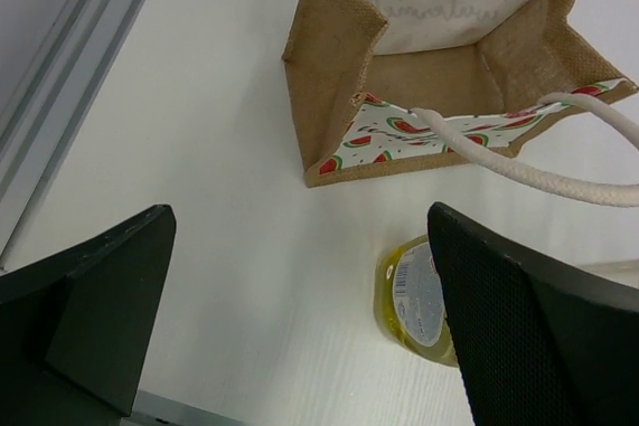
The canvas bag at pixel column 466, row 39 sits 36.9 centimetres from the gripper's fingertips.
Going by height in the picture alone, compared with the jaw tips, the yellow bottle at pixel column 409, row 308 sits lower.
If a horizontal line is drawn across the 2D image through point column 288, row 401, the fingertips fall above it.
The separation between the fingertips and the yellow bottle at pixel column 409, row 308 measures 20.9 centimetres.
